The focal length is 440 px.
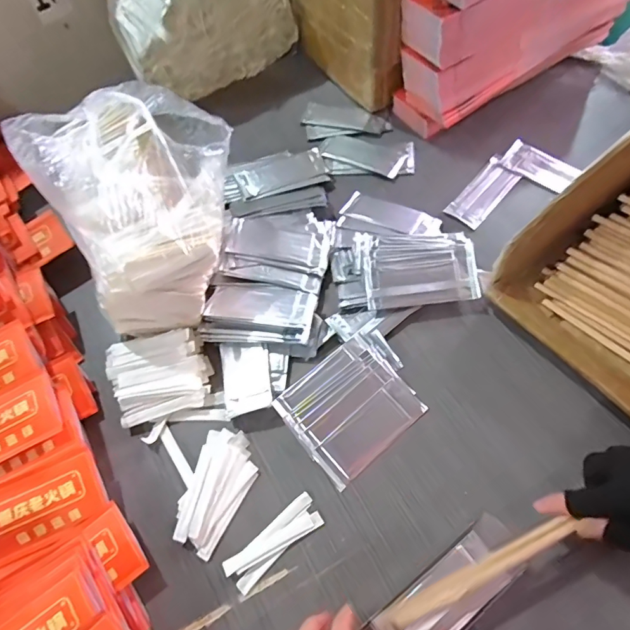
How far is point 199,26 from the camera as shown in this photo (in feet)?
2.16

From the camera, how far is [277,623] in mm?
373

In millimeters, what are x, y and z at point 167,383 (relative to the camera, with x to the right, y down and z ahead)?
(-159, 77, 468)

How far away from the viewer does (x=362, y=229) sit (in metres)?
0.55

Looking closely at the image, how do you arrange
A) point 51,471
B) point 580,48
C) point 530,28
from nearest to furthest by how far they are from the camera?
1. point 51,471
2. point 530,28
3. point 580,48

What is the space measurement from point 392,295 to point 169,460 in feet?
0.99

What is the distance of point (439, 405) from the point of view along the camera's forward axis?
452 millimetres

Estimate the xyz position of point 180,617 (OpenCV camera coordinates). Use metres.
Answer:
(-0.125, 0.282, 0.383)

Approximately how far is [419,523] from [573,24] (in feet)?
2.18

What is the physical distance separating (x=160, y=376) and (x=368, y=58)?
0.49 metres

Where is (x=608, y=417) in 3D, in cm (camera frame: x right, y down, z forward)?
(29.4, 10.5, 43.2)

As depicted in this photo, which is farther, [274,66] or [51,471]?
[274,66]

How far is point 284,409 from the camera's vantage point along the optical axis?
453mm

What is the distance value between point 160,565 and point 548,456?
395mm

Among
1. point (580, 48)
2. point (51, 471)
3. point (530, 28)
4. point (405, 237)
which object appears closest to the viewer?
point (51, 471)

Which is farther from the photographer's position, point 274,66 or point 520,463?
point 274,66

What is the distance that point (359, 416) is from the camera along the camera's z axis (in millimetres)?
448

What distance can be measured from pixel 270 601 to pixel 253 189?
0.48 metres

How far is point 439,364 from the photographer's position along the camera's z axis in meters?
0.47

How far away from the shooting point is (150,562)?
15.89 inches

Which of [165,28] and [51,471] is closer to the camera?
[51,471]

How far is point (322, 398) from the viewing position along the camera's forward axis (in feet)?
1.50

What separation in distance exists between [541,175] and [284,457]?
19.00 inches
